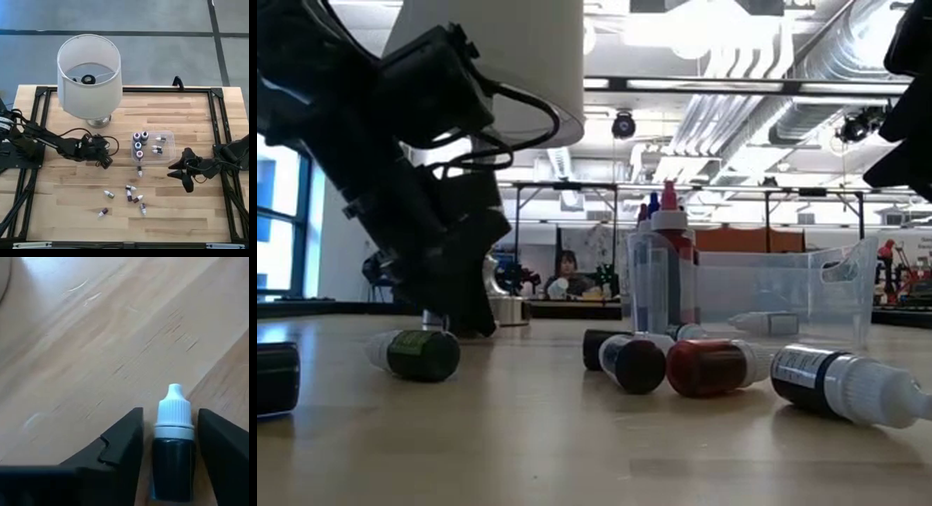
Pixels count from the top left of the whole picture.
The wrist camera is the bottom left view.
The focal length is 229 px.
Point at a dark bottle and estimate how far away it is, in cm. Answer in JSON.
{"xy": [173, 446], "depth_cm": 9.4}
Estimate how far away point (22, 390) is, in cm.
11.2
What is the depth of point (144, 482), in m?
0.103
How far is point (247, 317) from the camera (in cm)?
12.9
